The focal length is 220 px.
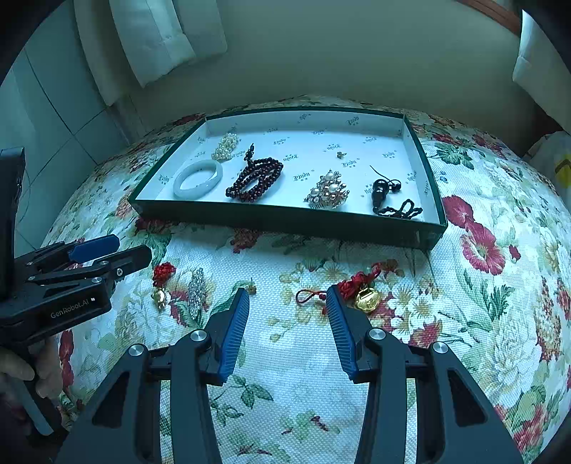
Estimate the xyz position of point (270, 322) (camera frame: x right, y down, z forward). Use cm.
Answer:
(-1.2, 5.9, 14.8)

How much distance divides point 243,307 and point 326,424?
3.74 inches

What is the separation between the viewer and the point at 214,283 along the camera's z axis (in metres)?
0.172

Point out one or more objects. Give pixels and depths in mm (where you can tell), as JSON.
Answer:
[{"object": "cord", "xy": [389, 211]}, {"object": "dark red bead strand", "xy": [255, 175]}, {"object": "small stud", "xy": [340, 155], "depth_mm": 243}, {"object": "white bangle", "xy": [198, 178]}, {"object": "pearl brooch", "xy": [328, 190], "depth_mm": 193}, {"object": "green-walled tray", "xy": [285, 220], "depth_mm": 174}]

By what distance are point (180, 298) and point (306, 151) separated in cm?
22.0

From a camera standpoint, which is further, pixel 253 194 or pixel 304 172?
pixel 304 172

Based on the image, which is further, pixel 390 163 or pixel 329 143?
pixel 329 143

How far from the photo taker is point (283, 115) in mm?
296

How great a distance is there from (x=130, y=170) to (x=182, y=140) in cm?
16.0

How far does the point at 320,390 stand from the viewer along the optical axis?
115mm

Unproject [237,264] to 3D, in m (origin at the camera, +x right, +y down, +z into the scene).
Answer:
(-0.042, 0.021, 0.181)

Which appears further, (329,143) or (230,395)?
(329,143)

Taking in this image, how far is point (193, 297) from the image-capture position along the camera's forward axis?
0.156 metres

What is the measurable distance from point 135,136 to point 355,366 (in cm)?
94.3

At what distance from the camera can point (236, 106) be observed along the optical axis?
20.07 inches

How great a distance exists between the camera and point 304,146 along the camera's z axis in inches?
10.66

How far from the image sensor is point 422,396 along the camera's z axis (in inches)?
1.96

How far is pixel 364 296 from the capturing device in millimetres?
142
